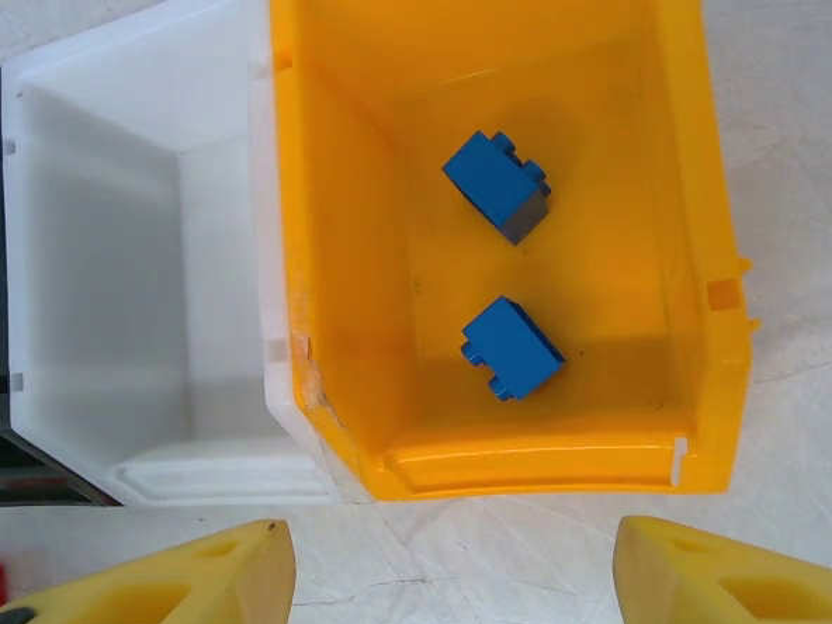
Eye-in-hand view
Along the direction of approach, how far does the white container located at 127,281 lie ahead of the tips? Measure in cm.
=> Close to 15.1 cm.
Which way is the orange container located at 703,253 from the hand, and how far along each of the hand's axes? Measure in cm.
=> It's 6.0 cm right, 3.3 cm up and 5.9 cm forward.
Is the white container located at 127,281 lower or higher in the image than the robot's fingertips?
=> The white container located at 127,281 is higher in the image.
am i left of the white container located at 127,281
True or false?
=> False
